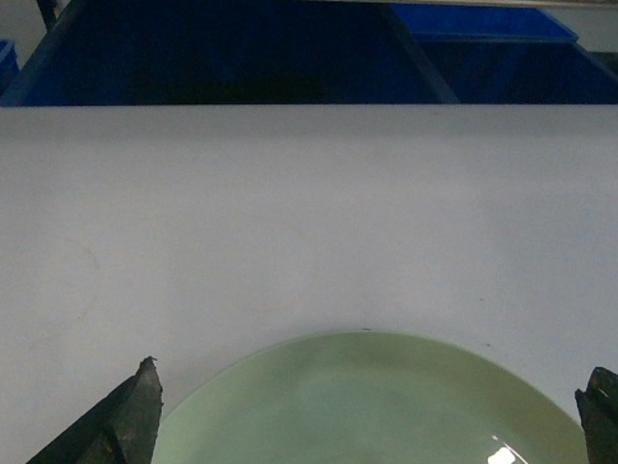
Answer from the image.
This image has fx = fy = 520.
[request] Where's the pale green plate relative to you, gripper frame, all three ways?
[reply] 30 mm left, 74 mm down and 49 mm forward in the hand's frame.
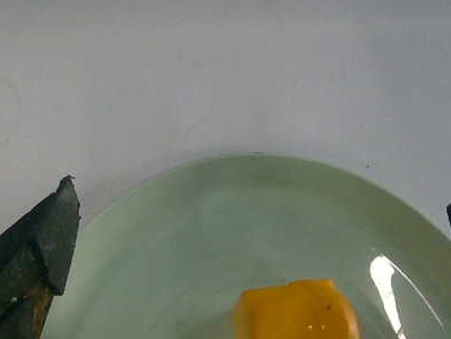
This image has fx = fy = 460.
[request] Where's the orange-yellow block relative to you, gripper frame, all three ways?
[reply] 13 mm right, 44 mm down and 2 mm forward in the hand's frame.
